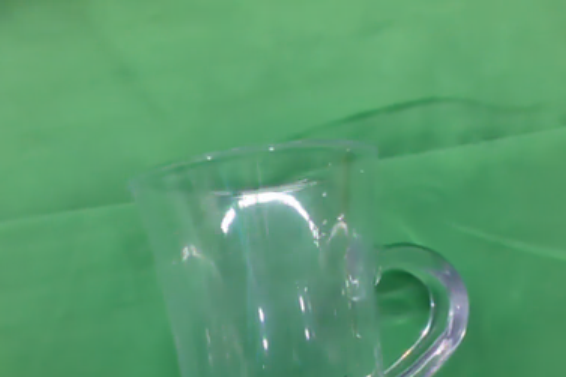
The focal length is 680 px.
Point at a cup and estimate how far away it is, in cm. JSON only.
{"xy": [272, 263], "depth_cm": 28.3}
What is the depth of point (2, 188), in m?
0.290
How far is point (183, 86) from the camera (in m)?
0.290
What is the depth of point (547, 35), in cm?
28.7
